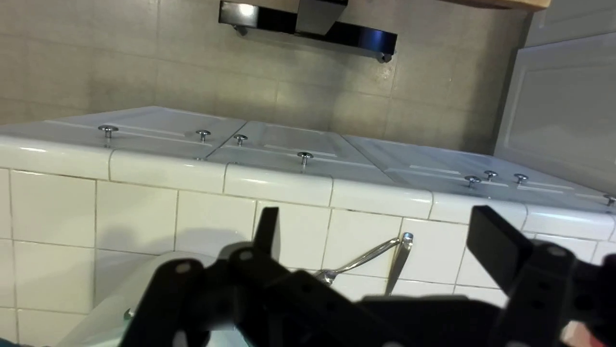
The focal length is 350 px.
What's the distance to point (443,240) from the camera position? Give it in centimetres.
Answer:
55.1
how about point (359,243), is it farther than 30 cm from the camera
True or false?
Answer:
true
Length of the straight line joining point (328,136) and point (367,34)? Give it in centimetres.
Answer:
38.9
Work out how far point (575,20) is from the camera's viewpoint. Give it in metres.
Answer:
1.059
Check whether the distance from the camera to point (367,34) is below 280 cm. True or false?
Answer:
true
